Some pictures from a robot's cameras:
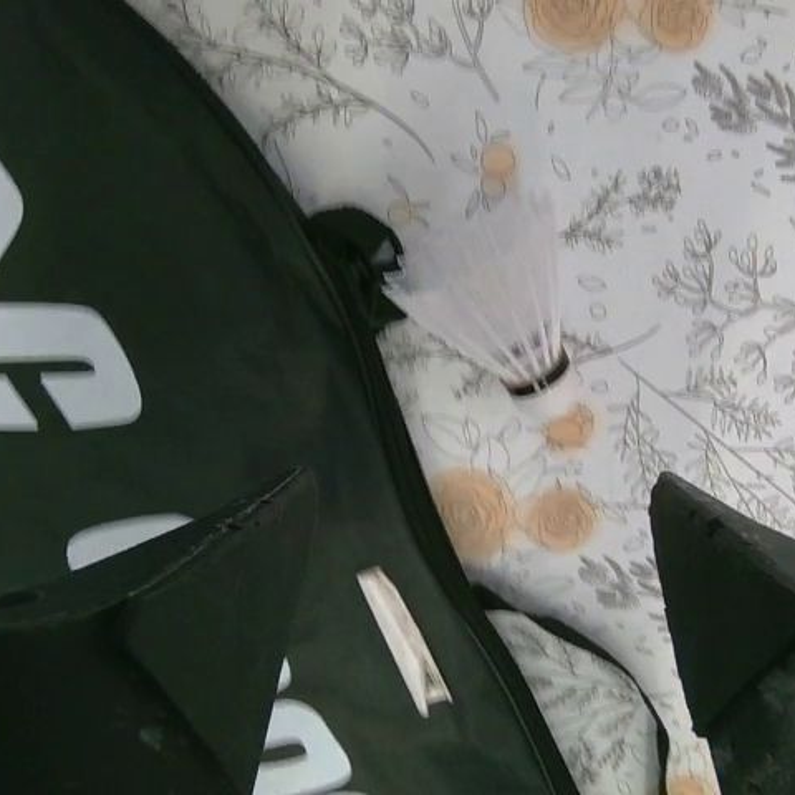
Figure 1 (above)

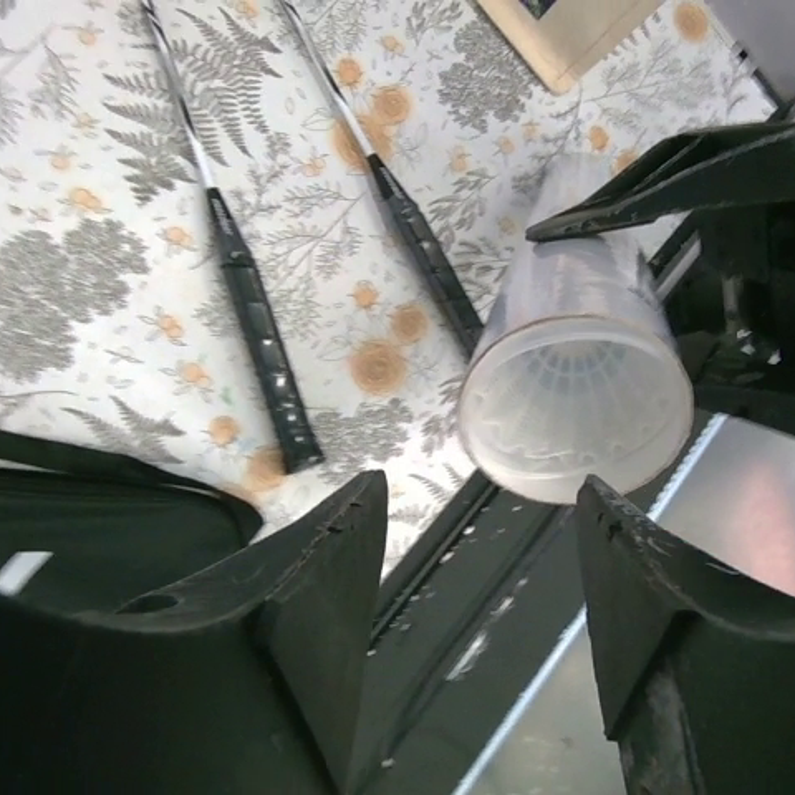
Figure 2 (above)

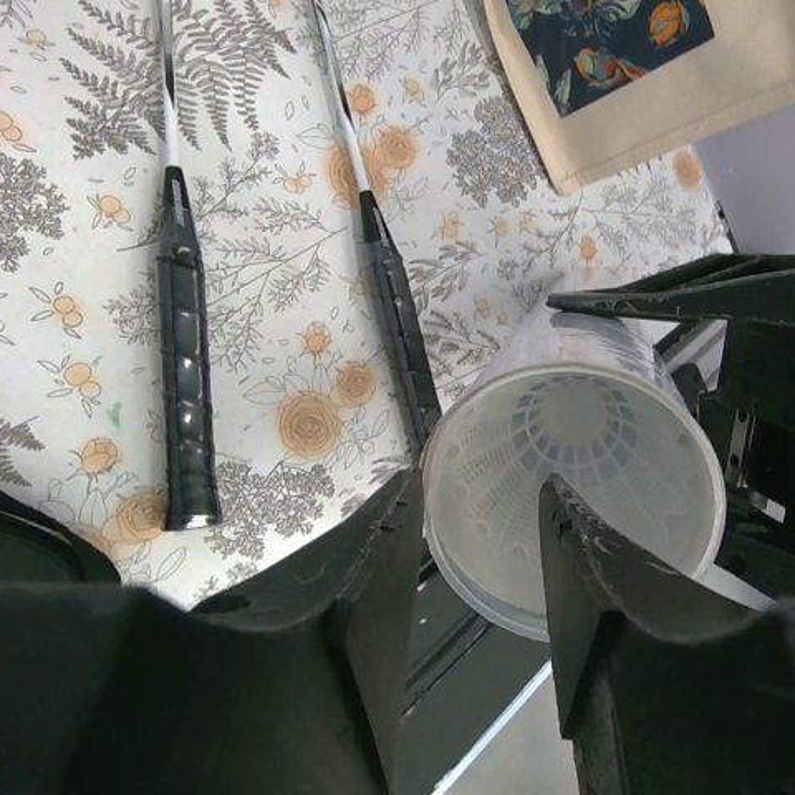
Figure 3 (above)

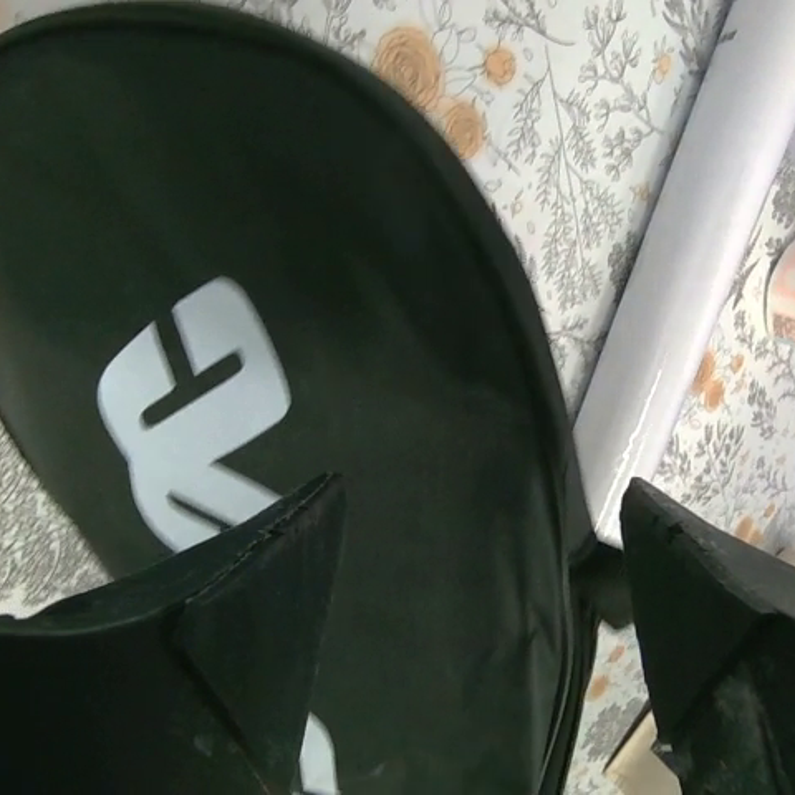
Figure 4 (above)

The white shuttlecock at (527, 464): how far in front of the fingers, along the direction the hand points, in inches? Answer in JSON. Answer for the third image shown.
{"value_in": 0.7}
